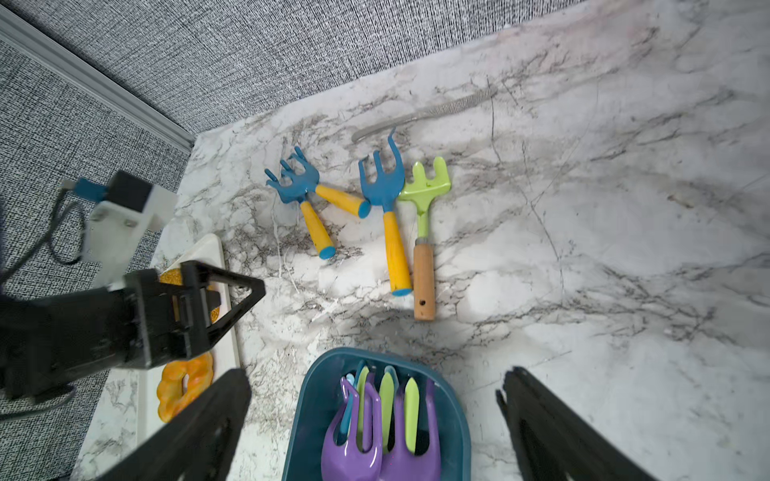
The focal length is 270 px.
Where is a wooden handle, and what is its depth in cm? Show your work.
Pixel: (423, 249)
Opposite edges: (423, 243), (425, 320)
Size in the image = √((425 - 423)² + (320 - 243)²) = 77 px
Physical size ≈ 8.2 cm
Depth = focal length · physical size / size in the image = 270 · 8.2 / 77 = 28.8 cm
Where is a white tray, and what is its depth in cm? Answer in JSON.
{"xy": [207, 251], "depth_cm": 52.9}
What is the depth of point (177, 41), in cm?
52.8
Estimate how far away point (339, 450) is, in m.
0.26
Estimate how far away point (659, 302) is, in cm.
23.2
